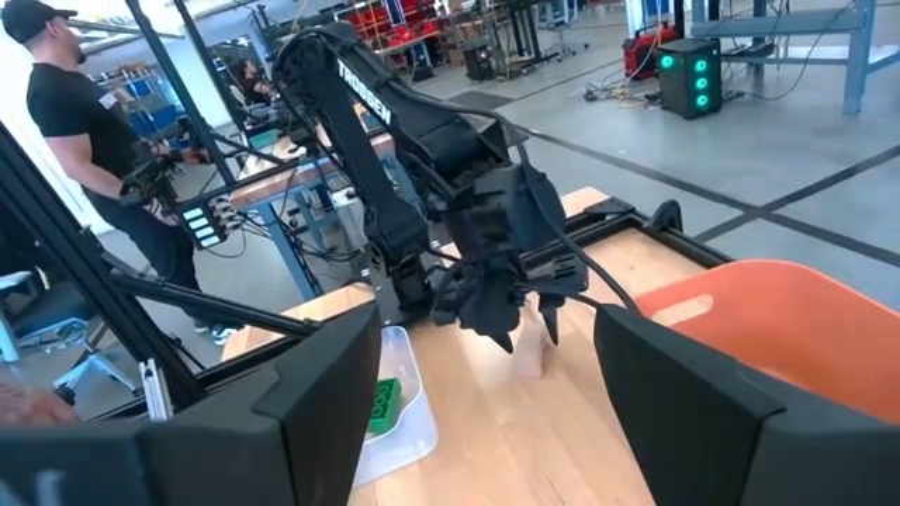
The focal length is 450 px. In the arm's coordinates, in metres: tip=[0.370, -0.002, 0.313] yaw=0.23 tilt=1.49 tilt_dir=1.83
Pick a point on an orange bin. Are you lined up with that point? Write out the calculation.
Orange bin: pixel (798, 325)
Going straight down, the gripper lands: below the image
Gap right in the image ~ 0.220 m
Gap up in the image ~ 0.224 m
Image right, in the arm's axes = (cos(yaw), sin(yaw)) = (cos(0.23), sin(0.23)) = (0.974, 0.228)
Image up, in the arm's axes = (-sin(yaw), cos(yaw)) = (-0.228, 0.974)
Move = gap right * image right + gap up * image up = 0.220 * (0.974, 0.228) + 0.224 * (-0.228, 0.974) = (0.163, 0.268) m
Target = tip + move = (0.370, -0.002) + (0.163, 0.268) = (0.533, 0.266) m
Length of the move = sqrt(0.163**2 + 0.268**2) = 0.314 m
Lined up (within 0.02 m)? 0.314 >= 0.02, so no
